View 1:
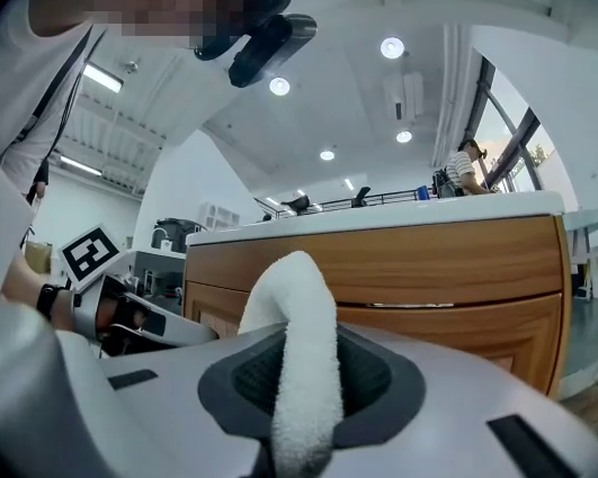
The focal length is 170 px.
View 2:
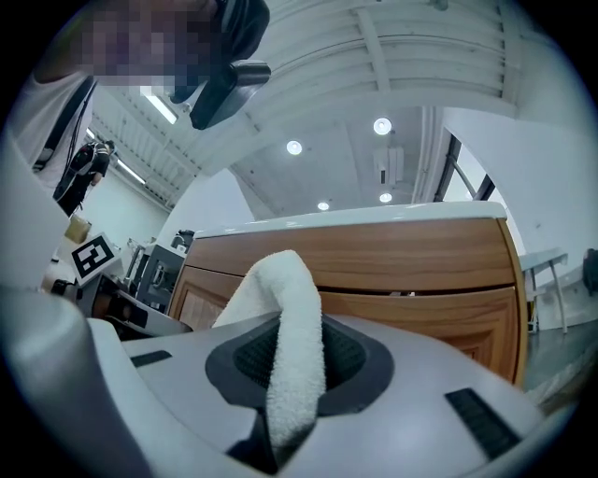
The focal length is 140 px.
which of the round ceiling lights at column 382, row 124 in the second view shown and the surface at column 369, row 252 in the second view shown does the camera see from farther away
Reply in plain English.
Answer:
The round ceiling lights at column 382, row 124 in the second view shown, by depth.
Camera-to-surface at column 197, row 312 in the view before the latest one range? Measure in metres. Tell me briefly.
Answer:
0.27 meters, roughly.
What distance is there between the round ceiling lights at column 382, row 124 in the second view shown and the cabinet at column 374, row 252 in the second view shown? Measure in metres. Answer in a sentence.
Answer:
I'd say 5.11 meters.
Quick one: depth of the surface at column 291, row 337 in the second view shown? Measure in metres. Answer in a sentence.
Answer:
The camera is 0.08 meters from the surface at column 291, row 337 in the second view shown.
